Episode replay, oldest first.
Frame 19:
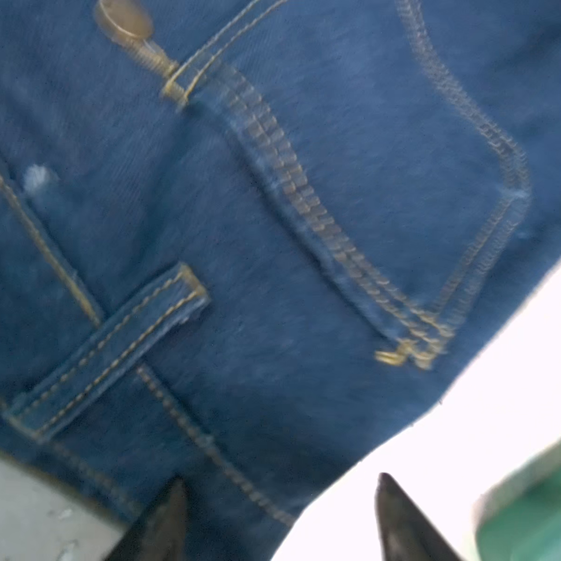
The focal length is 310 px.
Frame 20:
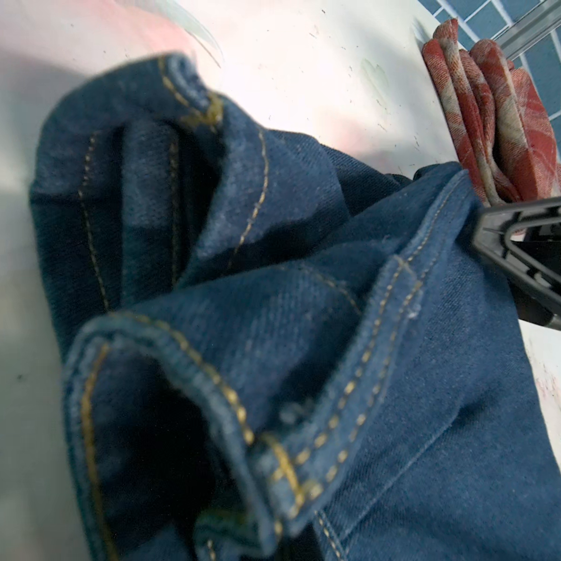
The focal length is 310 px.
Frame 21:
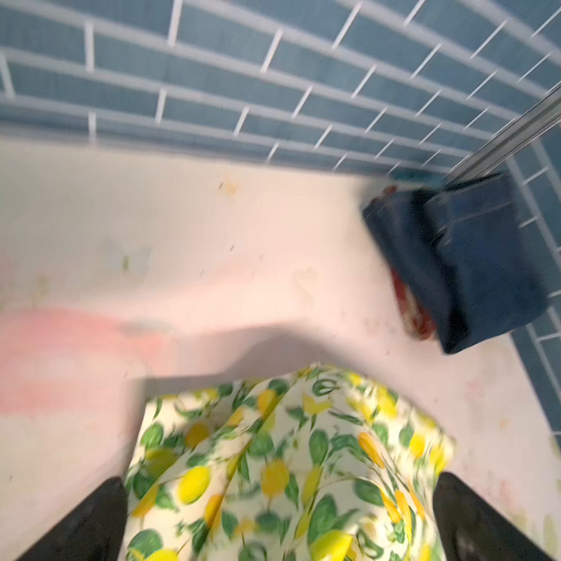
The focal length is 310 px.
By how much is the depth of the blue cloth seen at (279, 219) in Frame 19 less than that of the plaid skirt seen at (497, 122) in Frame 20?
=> 21.9 cm
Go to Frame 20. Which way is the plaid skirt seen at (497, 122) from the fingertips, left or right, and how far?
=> Right by 23.6 cm
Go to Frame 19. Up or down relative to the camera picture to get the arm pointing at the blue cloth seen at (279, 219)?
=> Up
